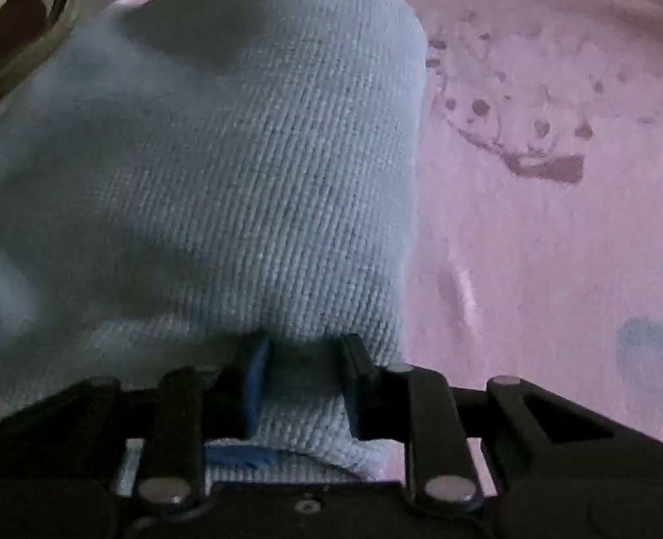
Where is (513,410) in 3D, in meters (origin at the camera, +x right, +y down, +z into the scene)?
(0.032, 0.025, 0.080)

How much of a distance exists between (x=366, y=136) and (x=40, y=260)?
0.406ft

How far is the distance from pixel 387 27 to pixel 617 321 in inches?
6.32

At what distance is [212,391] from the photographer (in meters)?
0.089

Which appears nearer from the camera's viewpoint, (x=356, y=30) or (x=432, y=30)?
(x=356, y=30)

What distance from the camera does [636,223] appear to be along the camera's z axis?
217mm

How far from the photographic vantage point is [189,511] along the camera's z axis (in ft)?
0.172

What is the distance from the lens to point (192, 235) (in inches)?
5.51

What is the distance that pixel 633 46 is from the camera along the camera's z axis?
315 millimetres

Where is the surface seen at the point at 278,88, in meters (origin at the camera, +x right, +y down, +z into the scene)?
(-0.017, -0.060, 0.154)

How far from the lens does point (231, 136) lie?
0.148 metres

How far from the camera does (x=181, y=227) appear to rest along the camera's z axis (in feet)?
0.463

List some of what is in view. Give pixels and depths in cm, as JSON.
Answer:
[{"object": "pink tablecloth", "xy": [595, 240], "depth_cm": 21.2}]

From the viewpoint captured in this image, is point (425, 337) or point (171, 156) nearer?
point (171, 156)

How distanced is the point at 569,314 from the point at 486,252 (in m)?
0.047

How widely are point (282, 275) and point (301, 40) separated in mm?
88

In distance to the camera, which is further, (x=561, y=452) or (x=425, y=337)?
(x=425, y=337)

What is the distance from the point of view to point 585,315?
0.191 metres
